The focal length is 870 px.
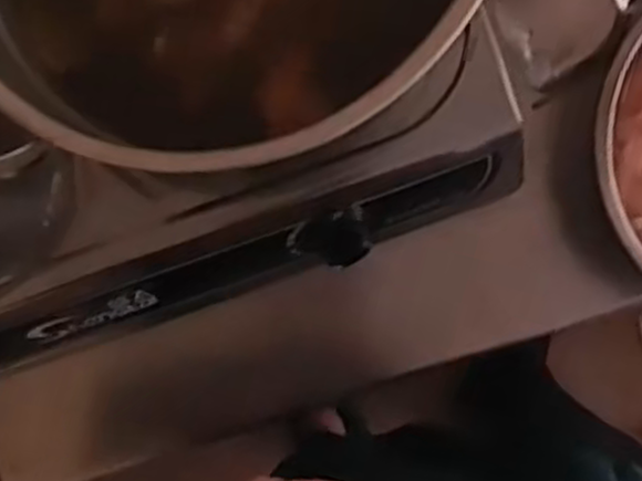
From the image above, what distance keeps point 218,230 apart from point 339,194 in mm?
93

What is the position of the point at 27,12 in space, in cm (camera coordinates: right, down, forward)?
(-19.1, -14.9, 55.2)

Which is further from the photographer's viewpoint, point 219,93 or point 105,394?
point 105,394

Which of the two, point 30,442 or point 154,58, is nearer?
point 154,58

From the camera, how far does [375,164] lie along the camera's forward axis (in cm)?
63.5

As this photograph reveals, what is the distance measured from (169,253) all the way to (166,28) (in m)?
0.174

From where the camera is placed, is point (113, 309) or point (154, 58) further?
point (113, 309)

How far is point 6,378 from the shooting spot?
0.737 meters

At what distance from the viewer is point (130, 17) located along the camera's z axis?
55.8 centimetres

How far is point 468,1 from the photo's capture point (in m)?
0.427

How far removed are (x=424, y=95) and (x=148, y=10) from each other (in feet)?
0.661

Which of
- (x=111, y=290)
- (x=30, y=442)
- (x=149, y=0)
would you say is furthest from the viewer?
(x=30, y=442)

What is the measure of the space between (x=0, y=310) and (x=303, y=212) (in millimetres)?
246

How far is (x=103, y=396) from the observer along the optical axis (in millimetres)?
769

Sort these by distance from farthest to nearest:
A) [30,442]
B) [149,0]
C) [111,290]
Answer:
1. [30,442]
2. [111,290]
3. [149,0]

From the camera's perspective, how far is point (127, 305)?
673 mm

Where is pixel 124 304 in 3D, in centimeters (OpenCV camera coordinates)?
(-15.5, 5.1, 67.3)

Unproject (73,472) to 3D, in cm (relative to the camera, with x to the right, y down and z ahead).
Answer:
(-22.5, 21.2, 77.0)

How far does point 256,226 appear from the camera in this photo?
0.646 m

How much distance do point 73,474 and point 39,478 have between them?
31 millimetres

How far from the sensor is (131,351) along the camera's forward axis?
0.771m

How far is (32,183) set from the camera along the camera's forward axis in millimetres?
711

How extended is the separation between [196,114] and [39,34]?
115mm
